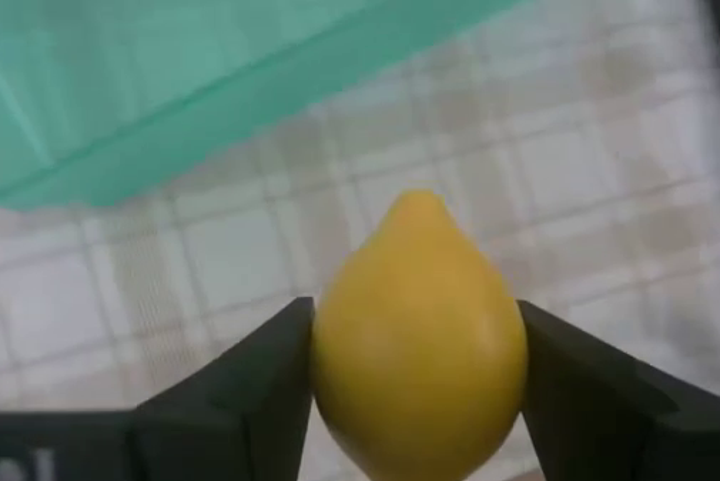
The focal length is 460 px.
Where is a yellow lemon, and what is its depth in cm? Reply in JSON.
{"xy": [418, 350], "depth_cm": 8.0}
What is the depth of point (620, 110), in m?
0.214
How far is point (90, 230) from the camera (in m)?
0.179
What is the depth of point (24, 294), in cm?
17.2
